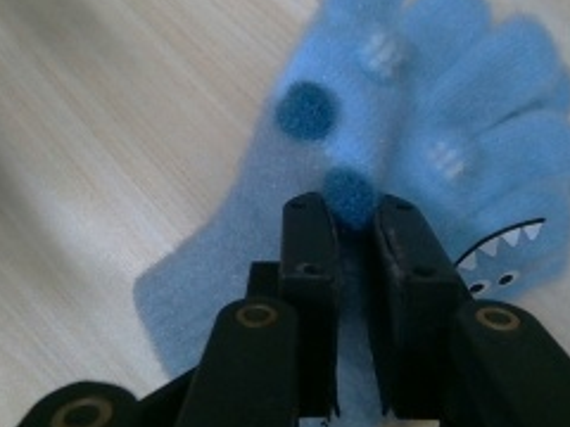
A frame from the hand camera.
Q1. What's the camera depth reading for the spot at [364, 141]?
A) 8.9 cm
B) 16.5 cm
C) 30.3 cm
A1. A) 8.9 cm

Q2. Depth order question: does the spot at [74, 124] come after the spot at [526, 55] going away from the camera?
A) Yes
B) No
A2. A) Yes

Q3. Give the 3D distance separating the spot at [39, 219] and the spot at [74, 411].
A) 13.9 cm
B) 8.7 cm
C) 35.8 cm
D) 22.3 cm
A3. A) 13.9 cm

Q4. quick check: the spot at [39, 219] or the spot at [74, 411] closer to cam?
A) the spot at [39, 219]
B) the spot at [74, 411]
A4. B) the spot at [74, 411]

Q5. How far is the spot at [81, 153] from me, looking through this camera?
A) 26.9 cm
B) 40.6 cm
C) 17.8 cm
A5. C) 17.8 cm

